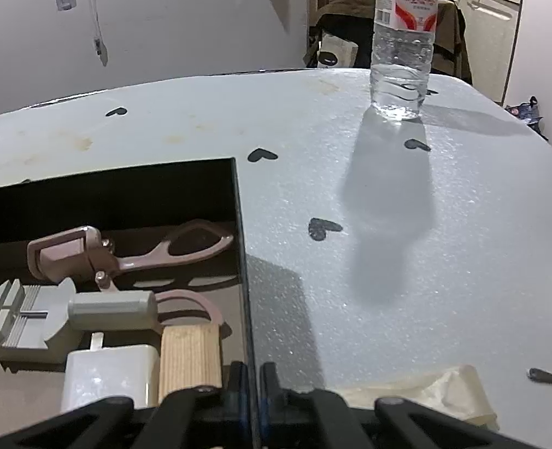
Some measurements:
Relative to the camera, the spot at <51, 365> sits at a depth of 186 millimetres.
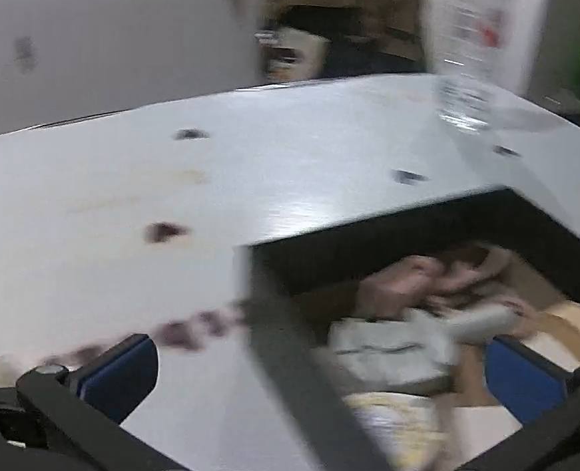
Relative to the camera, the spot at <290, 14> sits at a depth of 1114 millimetres.
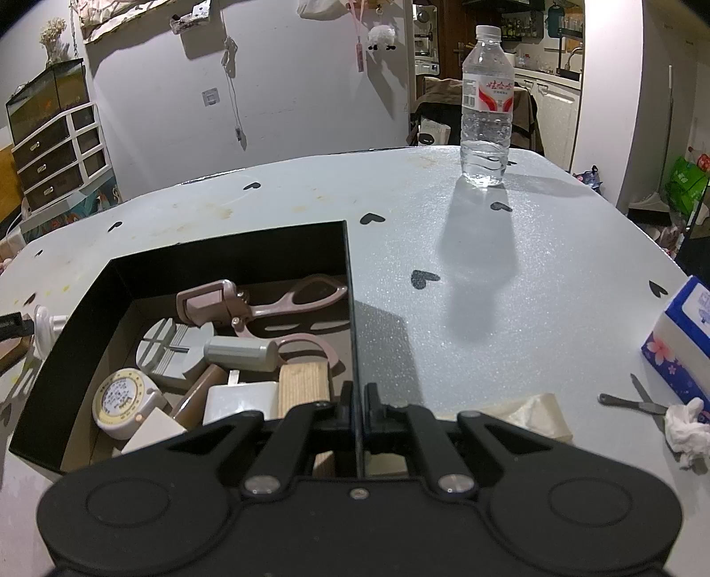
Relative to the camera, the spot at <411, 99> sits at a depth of 948 millimetres.
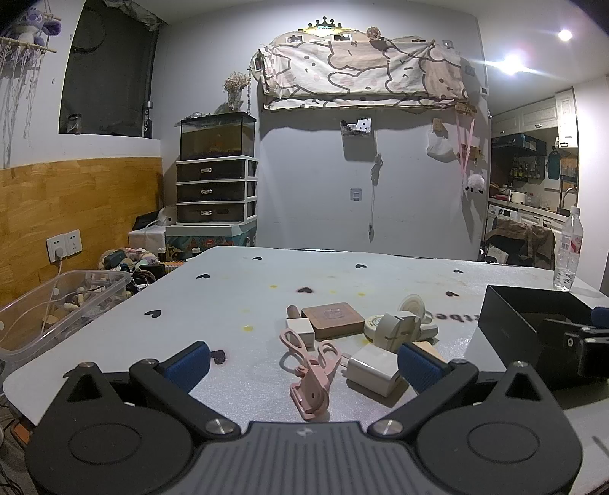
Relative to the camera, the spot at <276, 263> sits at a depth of 659 millimetres.
